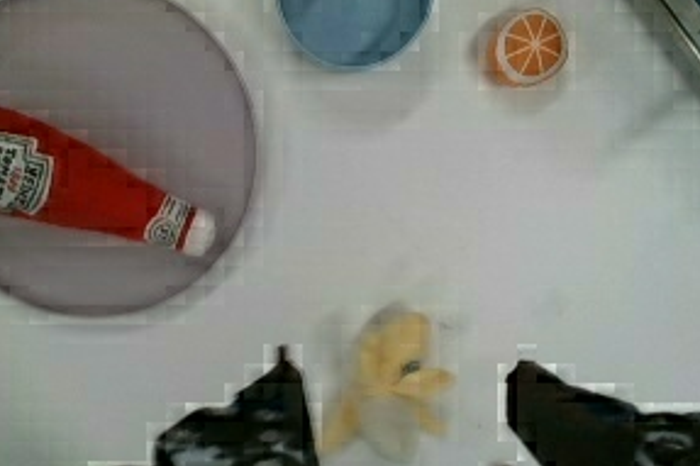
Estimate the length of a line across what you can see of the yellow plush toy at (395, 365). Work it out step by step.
Actual span ~ 10.7 cm
Edges: (379, 452), (406, 311)
Span in pixels = sqrt((406 - 379)**2 + (452 - 311)**2) = 144 px
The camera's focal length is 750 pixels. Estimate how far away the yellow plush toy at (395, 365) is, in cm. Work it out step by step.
Distance = focal length * actual span / span in pixels = 750 * 10.7 / 144 = 55.7 cm
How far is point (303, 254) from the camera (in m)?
0.560
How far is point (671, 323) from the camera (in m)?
0.572
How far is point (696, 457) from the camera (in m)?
0.108
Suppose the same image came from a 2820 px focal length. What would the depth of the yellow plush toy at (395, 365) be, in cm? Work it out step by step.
Distance = focal length * actual span / span in pixels = 2820 * 10.7 / 144 = 209.5 cm
